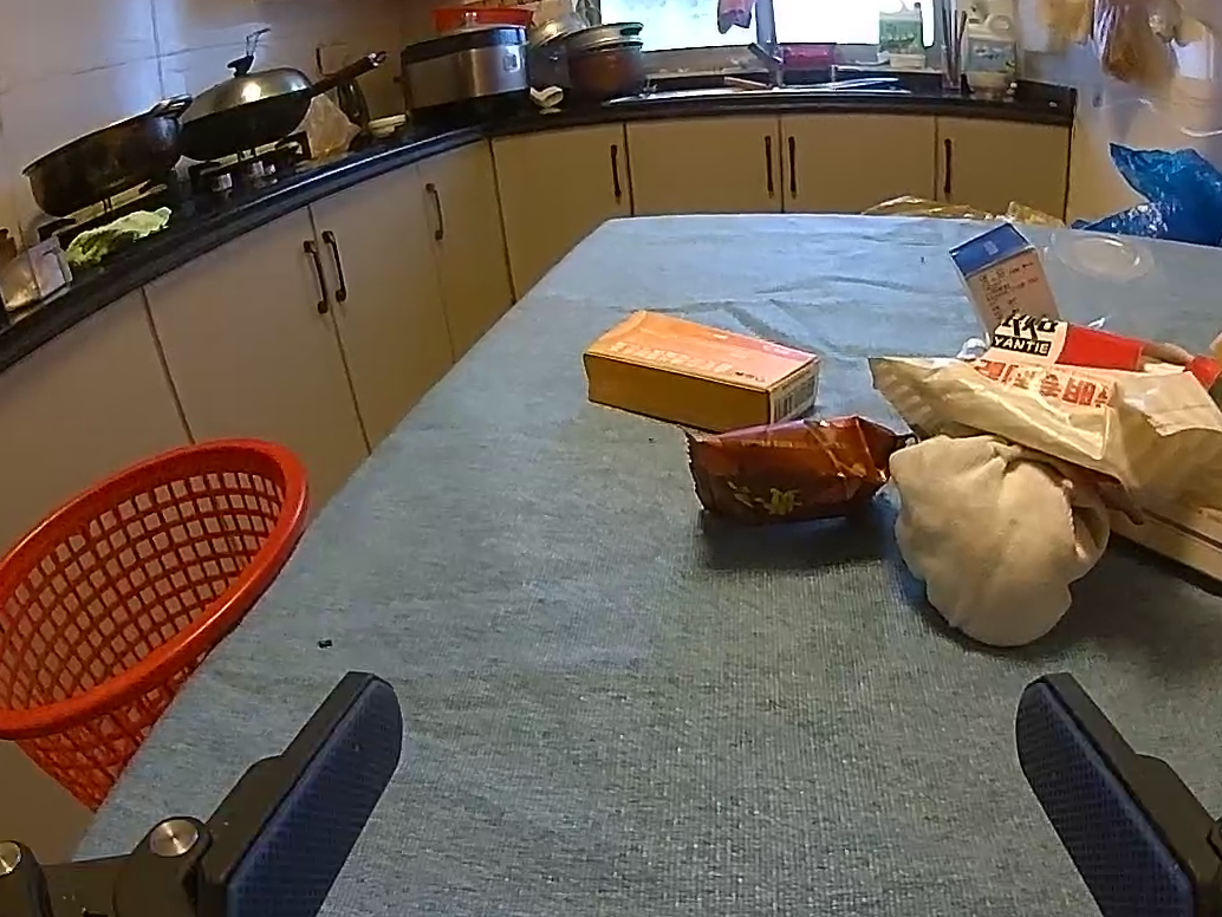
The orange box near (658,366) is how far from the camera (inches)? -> Somewhere near 12.4 in.
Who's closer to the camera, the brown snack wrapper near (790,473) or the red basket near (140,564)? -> The brown snack wrapper, by the look of it.
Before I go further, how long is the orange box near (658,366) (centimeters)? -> It measures roughly 10.7 cm.
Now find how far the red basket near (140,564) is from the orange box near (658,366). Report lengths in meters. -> 0.307 m or so.
